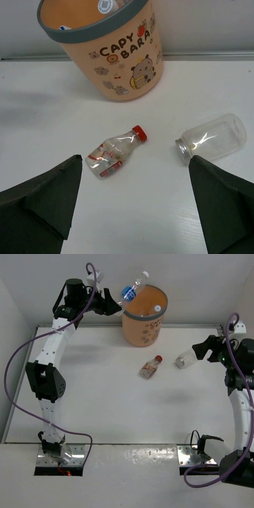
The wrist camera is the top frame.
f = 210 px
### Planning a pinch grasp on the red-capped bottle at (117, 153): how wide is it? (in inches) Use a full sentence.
The estimated width of the red-capped bottle at (117, 153) is 2.6in.

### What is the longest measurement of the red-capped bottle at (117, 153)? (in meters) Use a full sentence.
The estimated length of the red-capped bottle at (117, 153) is 0.145m.

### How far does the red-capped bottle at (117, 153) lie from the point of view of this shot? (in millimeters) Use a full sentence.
The red-capped bottle at (117, 153) sits 468mm from the camera.

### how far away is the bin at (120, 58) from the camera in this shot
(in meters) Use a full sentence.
The z-distance from the camera to the bin at (120, 58) is 0.423m.

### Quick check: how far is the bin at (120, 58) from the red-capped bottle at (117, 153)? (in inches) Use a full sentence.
The actual distance between the bin at (120, 58) and the red-capped bottle at (117, 153) is close to 8.0in.

